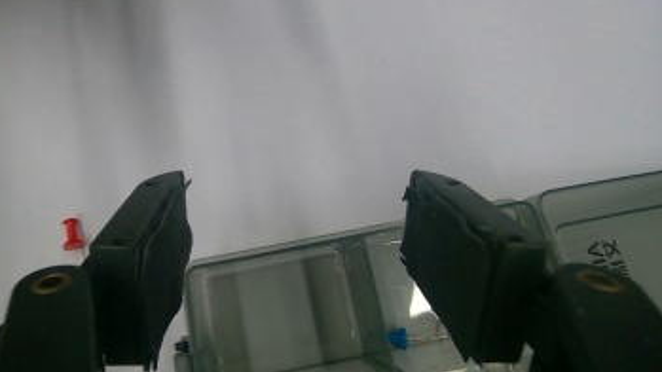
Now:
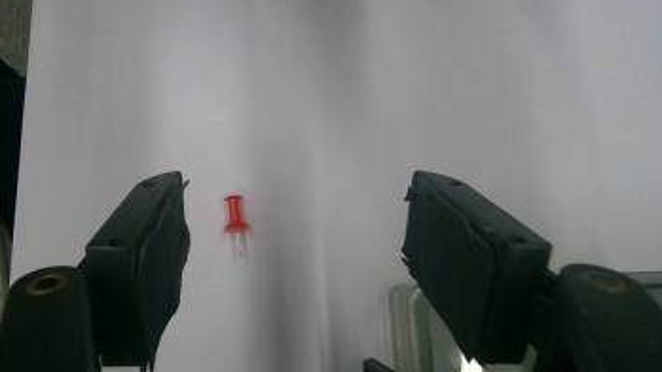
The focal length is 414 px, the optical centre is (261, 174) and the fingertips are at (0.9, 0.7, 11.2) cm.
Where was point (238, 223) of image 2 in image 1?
[74, 240]
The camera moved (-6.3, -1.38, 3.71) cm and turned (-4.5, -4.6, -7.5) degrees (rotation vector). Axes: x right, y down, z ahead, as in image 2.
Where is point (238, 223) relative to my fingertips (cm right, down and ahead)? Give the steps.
Same point in image 1: (74, 240)
Lens distortion: small
Without the rotation = (74, 240) rotated by (4.5, 4.6, 7.5) degrees = (109, 184)
Disparity in x = 109 - 238 = -129 px
Pixels from centre = 109 - 261 = -152 px
Depth = (focal length × move right - pixels from centre × move ahead) / disparity = (414 × (-6.3) - (-152) × 3.71) / (-129) = (-2608.2 - (-563.92)) / (-129) = -2044.28 / (-129) = 15.8 cm
Right of the camera = (x - centre x) × depth / focal length = (238 - 261) × 15.8 / 414 = -0.9 cm
Down from the camera = (y - centre y) × depth / focal length = (223 - 174) × 15.8 / 414 = 1.9 cm
Offset = (right, down, depth) - fingertips = (-0.9, 1.9, 15.8) - (0.9, 0.7, 11.2) = (-1.8, 1.2, 4.6) cm
Between the fingers? no
